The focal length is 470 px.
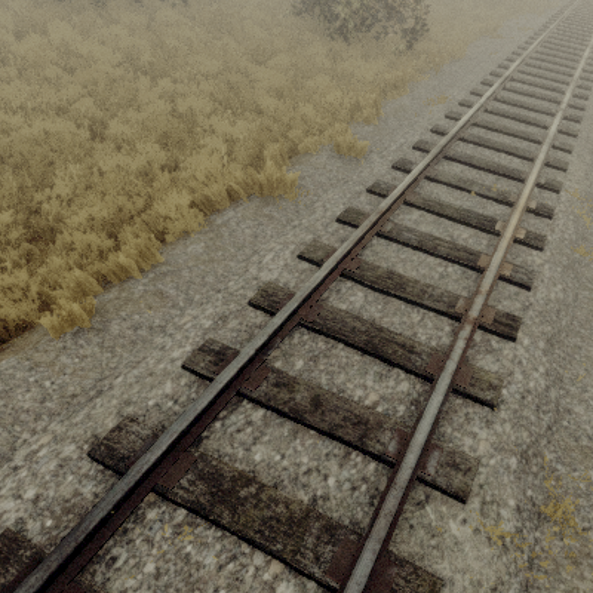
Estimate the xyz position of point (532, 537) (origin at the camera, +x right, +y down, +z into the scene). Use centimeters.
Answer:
(171, 175, 313)

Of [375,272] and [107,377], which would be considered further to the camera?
[375,272]

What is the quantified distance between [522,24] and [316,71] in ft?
42.2

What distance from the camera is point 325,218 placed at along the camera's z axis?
618 cm

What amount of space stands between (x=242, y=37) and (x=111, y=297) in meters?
11.1

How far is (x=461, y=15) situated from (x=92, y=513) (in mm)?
22806

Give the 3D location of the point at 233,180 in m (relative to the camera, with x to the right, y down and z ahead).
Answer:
(-0.83, -1.57, 6.86)

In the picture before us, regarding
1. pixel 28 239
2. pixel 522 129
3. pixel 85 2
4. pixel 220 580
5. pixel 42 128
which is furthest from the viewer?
pixel 85 2

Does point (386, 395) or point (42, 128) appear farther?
point (42, 128)

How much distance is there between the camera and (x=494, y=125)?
9.35m

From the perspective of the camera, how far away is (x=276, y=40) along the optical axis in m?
13.3

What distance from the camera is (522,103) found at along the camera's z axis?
35.1ft

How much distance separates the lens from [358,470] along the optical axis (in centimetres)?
337

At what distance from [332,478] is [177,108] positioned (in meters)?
8.36

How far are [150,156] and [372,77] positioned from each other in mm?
6538

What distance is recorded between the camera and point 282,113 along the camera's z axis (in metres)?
9.44

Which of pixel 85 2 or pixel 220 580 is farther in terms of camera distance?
pixel 85 2

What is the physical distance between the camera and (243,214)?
6391 millimetres

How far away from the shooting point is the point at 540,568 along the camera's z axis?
9.79 feet

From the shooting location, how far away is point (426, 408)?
356cm

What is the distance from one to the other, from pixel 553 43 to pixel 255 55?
10.9 m

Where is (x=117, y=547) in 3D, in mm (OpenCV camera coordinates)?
(-1088, 1551, 2878)

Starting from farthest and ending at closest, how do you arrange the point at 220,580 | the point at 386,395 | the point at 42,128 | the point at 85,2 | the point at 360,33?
the point at 360,33 > the point at 85,2 > the point at 42,128 > the point at 386,395 > the point at 220,580
